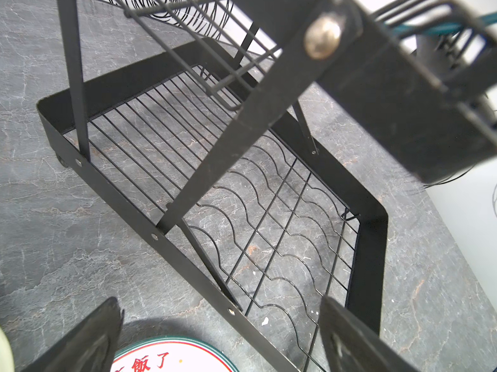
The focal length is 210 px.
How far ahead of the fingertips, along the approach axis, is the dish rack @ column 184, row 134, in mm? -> 264 mm
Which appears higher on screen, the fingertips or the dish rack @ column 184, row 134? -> the dish rack @ column 184, row 134
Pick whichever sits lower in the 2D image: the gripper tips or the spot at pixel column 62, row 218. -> the gripper tips
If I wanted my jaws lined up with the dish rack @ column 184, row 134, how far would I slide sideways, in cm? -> left by 5.7 cm
